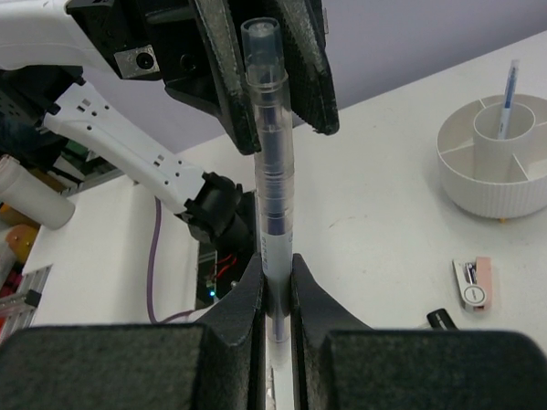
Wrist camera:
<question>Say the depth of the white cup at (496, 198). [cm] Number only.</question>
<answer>40.5</answer>
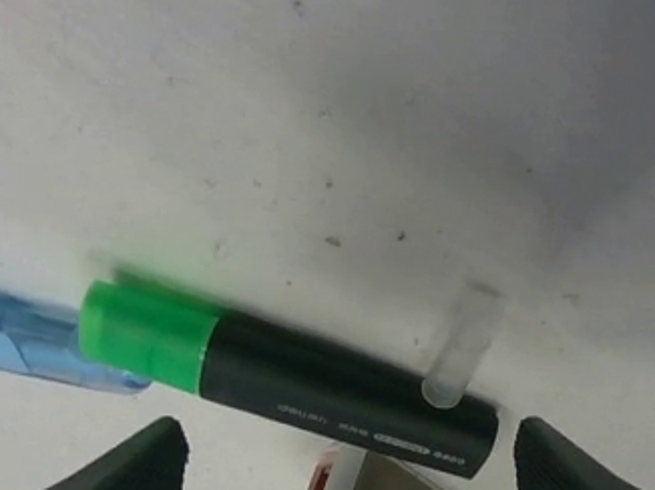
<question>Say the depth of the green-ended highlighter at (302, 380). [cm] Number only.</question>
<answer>18.3</answer>
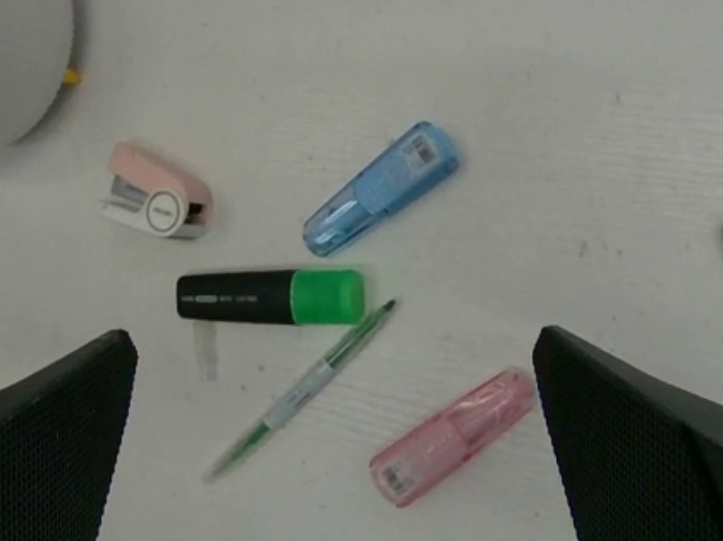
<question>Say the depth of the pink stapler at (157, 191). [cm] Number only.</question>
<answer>34.5</answer>
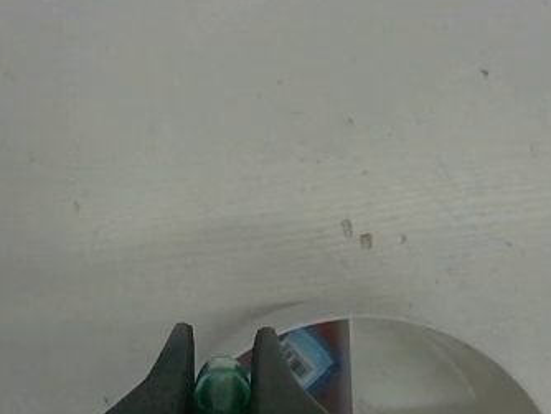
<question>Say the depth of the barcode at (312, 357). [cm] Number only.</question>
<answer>30.0</answer>
